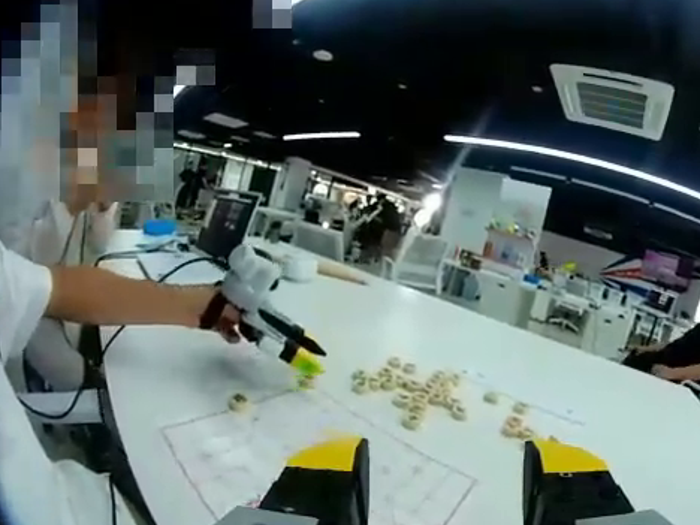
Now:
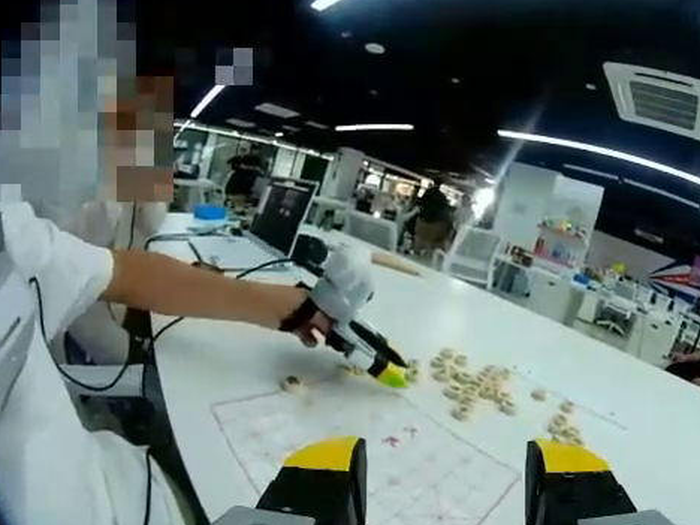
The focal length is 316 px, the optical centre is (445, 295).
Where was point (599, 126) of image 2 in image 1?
[546, 127]
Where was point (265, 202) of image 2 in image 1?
[211, 216]
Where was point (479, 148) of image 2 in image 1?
[426, 154]
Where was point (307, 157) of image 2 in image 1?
[255, 168]
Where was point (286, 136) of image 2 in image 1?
[235, 147]
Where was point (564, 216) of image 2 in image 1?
[511, 217]
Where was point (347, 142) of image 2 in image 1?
[295, 152]
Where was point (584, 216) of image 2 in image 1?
[531, 217]
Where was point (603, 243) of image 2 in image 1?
[552, 242]
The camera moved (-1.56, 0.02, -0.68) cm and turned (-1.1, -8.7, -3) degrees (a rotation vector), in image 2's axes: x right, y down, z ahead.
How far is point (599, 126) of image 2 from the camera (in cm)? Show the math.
In image 1: (546, 127)
Lens distortion: too large to triangulate
Depth ≈ 291.5 cm
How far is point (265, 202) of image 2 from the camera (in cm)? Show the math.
In image 1: (211, 216)
Lens distortion: too large to triangulate
Depth ≈ 94.8 cm
